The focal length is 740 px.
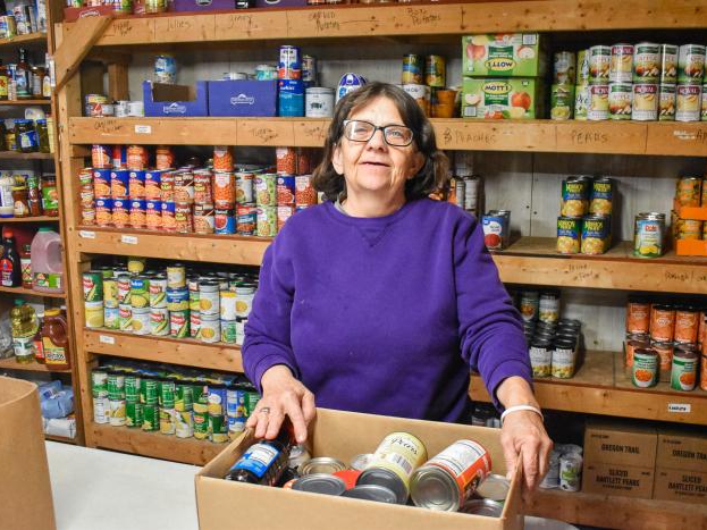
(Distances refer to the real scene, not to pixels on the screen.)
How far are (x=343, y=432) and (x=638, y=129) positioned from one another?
1.81 meters

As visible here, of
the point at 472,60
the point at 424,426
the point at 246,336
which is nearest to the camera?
the point at 424,426

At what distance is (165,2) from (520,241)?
1830 mm

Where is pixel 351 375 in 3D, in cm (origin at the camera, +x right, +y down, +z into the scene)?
(0, 23, 155)

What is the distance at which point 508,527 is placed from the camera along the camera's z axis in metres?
0.82

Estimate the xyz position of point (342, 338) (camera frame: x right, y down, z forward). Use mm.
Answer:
(-23, 151, 1515)

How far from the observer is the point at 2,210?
3803 millimetres

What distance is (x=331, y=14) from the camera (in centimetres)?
281

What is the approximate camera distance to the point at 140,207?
3342 mm

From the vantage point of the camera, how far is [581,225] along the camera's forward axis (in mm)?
2748

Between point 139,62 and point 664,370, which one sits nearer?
point 664,370

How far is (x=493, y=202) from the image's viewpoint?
3.19 metres

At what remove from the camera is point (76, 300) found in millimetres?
3572

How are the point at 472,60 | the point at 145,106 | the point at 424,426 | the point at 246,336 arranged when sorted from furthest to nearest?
1. the point at 145,106
2. the point at 472,60
3. the point at 246,336
4. the point at 424,426

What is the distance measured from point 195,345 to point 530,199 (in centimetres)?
160

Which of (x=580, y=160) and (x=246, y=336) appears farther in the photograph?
(x=580, y=160)

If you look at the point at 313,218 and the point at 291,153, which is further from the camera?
the point at 291,153

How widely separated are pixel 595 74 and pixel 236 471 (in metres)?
2.12

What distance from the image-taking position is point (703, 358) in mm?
2682

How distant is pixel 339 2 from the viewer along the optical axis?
286cm

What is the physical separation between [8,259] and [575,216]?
2.84 meters

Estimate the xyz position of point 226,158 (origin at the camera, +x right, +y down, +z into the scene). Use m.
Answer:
(-0.54, -0.45, 3.14)

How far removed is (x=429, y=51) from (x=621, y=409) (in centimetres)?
164
